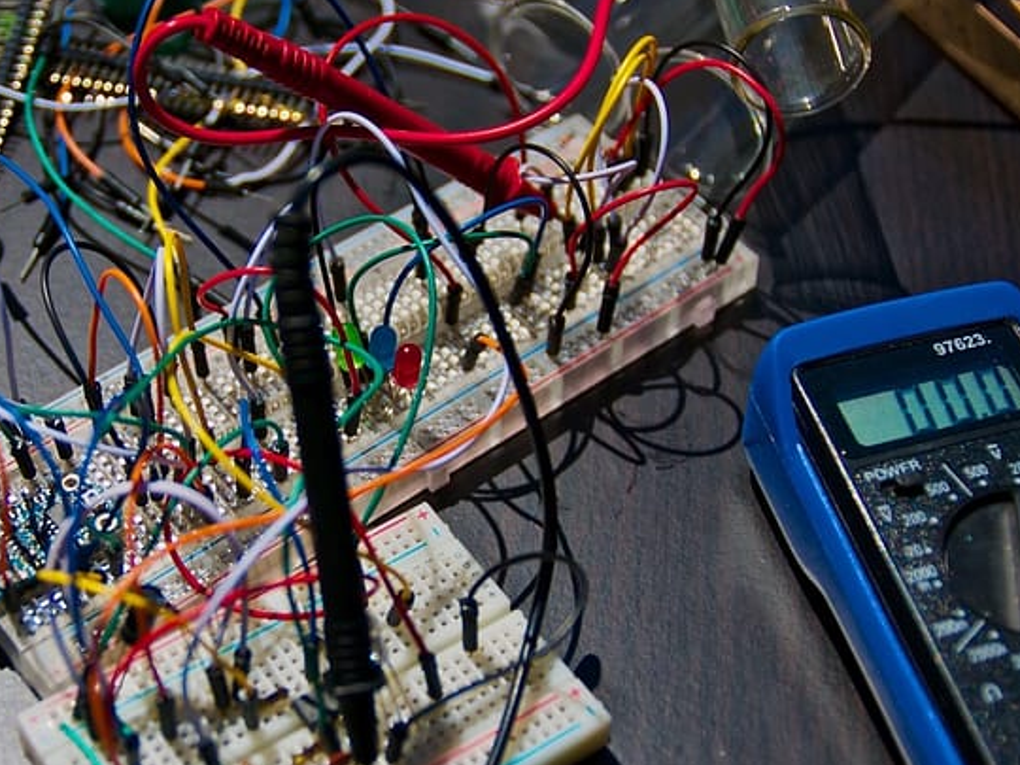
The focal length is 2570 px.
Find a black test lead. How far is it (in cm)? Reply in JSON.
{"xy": [327, 492], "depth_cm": 46.0}
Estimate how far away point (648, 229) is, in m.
0.591
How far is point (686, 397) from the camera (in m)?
0.584
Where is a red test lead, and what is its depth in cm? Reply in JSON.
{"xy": [337, 97], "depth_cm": 54.7}
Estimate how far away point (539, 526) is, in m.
0.560
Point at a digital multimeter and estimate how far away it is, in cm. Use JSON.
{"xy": [998, 590], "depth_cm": 51.5}
